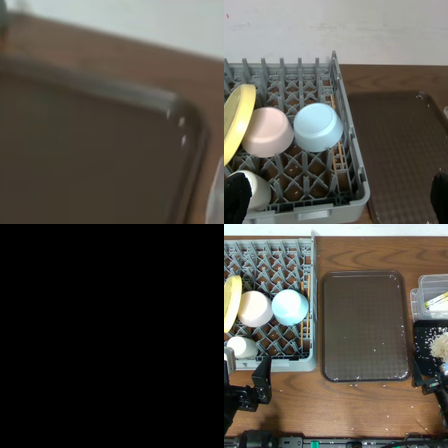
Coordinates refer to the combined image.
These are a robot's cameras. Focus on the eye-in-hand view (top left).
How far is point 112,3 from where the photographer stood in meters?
0.62

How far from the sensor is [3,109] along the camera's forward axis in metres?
0.46

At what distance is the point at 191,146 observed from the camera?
43.0 centimetres

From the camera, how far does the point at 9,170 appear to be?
38.3cm

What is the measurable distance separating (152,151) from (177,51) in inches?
9.01

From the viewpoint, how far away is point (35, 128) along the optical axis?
0.44 meters

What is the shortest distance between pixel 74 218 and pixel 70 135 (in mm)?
106

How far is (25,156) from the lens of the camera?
15.79 inches

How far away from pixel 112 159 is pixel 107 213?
66 millimetres

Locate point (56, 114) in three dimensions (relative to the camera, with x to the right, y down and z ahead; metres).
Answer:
(-0.054, 0.002, 0.460)

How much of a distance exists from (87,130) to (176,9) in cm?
24.1

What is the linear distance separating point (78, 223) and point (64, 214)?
14mm

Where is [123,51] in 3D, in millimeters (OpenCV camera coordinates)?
(16, -79, 595)

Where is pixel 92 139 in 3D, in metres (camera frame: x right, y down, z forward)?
(-0.017, 0.025, 0.428)

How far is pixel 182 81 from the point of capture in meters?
0.54

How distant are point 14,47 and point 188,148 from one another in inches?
10.73

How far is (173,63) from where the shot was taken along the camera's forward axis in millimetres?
579

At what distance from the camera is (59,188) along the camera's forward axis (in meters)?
0.37
